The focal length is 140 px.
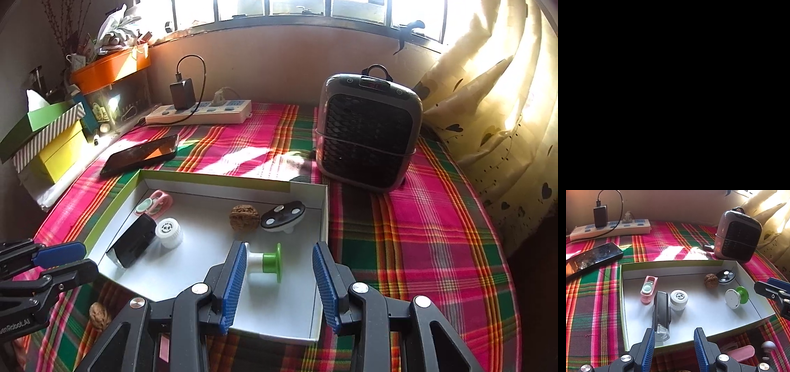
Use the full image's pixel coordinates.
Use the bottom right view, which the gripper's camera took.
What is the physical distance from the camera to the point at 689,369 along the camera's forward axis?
145 mm

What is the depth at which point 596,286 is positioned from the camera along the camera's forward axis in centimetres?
21.5

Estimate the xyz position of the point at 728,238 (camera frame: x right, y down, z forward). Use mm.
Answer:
(121, -104, 308)

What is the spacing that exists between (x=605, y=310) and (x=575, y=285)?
9.4 cm

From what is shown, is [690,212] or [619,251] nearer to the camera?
[619,251]

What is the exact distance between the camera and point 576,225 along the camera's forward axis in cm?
42.0

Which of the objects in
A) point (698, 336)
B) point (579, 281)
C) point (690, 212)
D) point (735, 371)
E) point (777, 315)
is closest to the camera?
point (735, 371)

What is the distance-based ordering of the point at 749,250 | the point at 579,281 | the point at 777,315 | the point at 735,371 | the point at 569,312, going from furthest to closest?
the point at 749,250 > the point at 777,315 > the point at 579,281 > the point at 569,312 > the point at 735,371

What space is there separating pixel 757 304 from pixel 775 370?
0.429ft

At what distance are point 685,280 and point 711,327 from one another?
103 millimetres

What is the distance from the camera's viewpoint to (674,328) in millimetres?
184

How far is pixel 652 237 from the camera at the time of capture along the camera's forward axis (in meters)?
0.383

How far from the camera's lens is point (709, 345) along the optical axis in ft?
0.291

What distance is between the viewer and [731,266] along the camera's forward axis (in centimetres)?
29.7

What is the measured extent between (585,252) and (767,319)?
0.405 metres

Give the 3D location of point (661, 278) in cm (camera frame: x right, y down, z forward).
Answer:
(-3.1, -0.5, 25.2)

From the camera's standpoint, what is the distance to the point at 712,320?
0.206 meters

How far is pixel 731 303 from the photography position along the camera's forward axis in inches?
8.85

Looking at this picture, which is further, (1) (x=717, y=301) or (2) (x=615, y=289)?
(1) (x=717, y=301)

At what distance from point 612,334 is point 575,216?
525 millimetres

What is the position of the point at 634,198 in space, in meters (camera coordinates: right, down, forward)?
(-0.158, -0.321, 0.441)

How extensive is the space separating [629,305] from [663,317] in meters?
0.066
